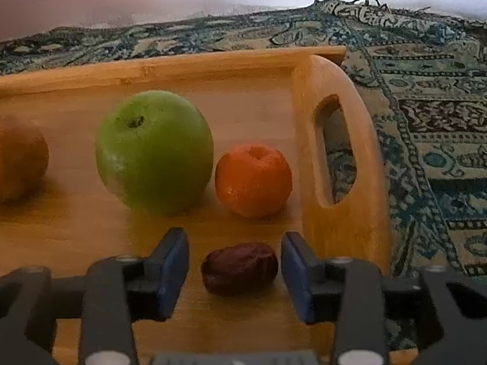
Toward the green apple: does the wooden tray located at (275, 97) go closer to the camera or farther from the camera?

closer

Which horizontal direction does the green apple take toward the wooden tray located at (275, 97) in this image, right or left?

right

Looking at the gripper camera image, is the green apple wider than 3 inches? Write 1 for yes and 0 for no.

0

